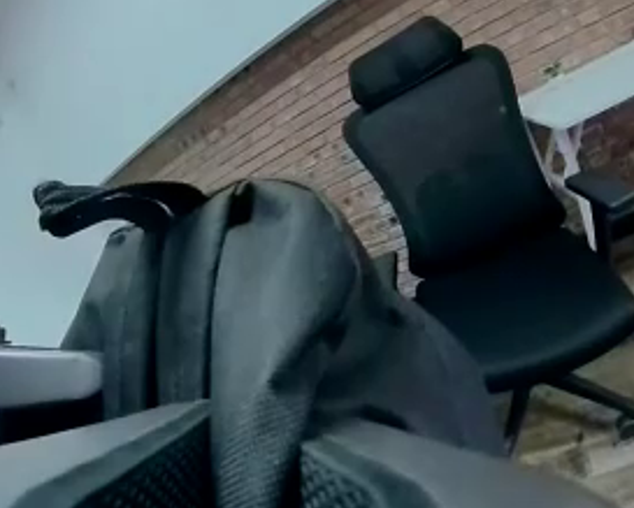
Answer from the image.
> Where along the depth axis is the spot at pixel <152, 35>, counting from the camera?
The camera is 129 centimeters from the spot at pixel <152, 35>.
> How far from the camera would you say the spot at pixel <124, 133> is?
Roughly 154 centimeters.
> The spot at pixel <87, 163> — depth?
I'd say 166 centimeters.
> Is the spot at pixel <70, 47> out past 68 centimeters from the camera? Reply YES or NO.
YES.
> Of the spot at pixel <465, 163> and the spot at pixel <472, 342>, which sits deeper in the scene?
The farther one is the spot at pixel <465, 163>.
> depth from camera for the spot at pixel <395, 105>
It's about 101 centimeters away.
